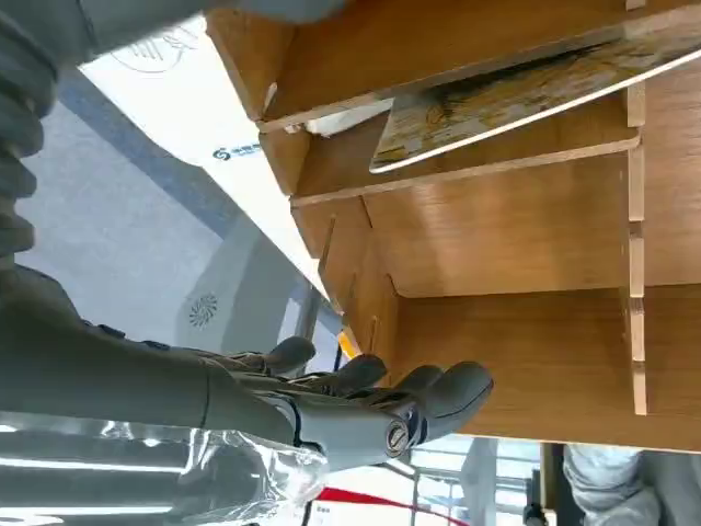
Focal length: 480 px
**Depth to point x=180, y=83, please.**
Estimated at 7.9 inches.

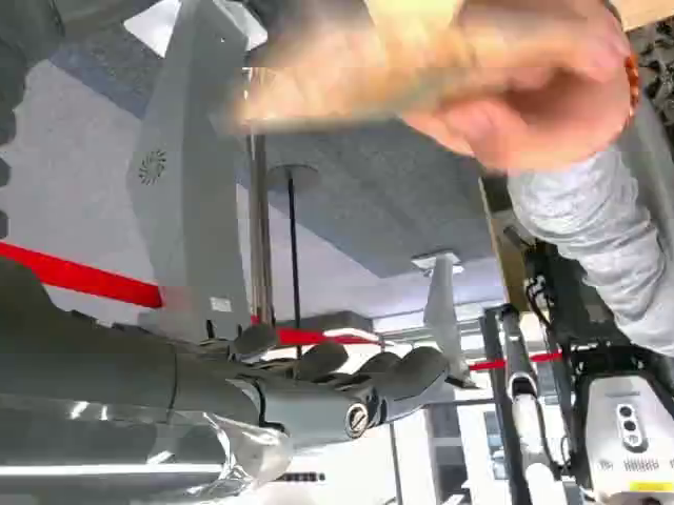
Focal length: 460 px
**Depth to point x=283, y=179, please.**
Estimated at 88.3 inches.

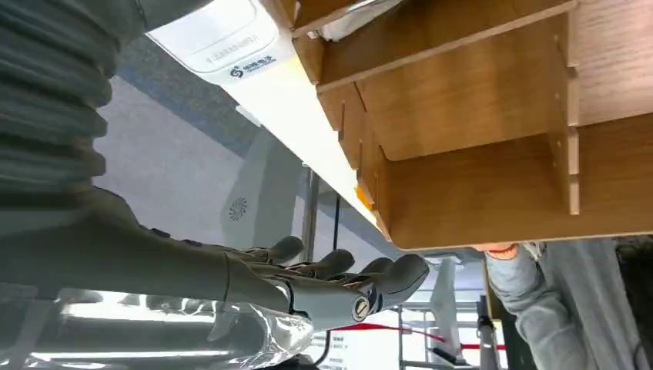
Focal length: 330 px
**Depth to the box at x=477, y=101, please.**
Estimated at 7.1 inches.

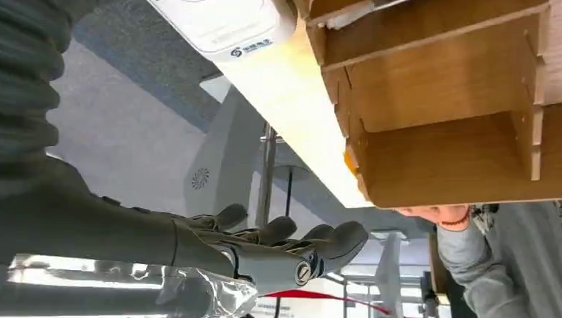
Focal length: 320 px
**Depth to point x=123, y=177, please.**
Estimated at 106.1 inches.

